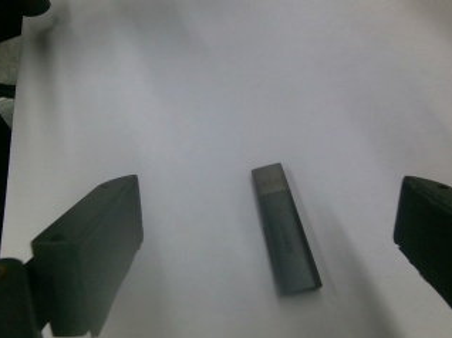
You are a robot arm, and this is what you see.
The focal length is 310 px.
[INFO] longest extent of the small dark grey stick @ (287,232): 6 cm
